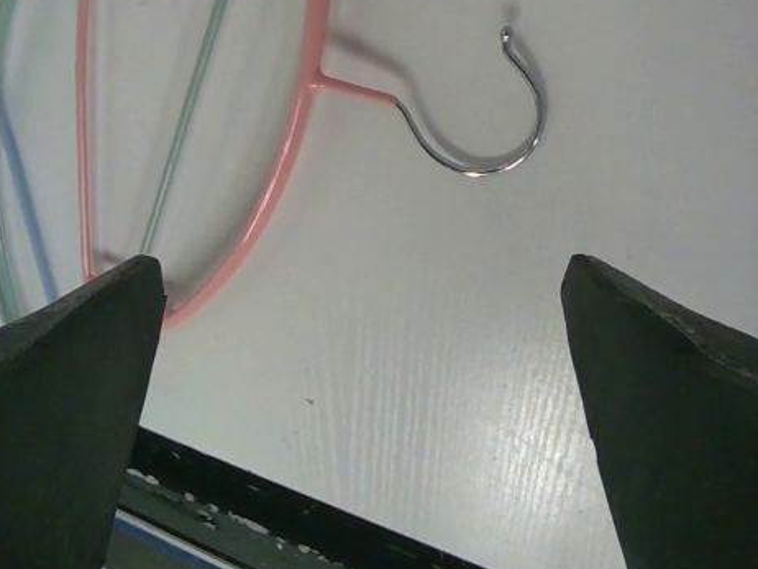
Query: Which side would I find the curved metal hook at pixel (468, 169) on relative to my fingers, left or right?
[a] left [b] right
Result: b
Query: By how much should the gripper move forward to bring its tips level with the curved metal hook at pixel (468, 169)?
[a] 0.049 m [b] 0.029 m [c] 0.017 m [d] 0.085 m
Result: d
